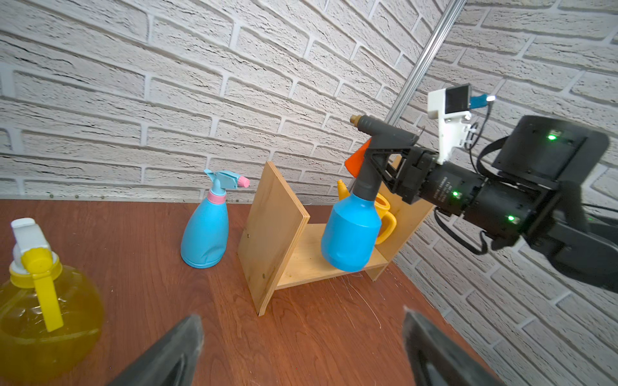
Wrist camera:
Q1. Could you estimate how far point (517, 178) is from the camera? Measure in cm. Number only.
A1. 24.7

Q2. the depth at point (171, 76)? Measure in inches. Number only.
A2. 16.8

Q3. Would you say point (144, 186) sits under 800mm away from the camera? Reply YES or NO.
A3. YES

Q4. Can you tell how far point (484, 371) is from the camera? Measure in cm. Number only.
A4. 6.2

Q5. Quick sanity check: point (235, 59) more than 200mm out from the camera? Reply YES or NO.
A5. YES

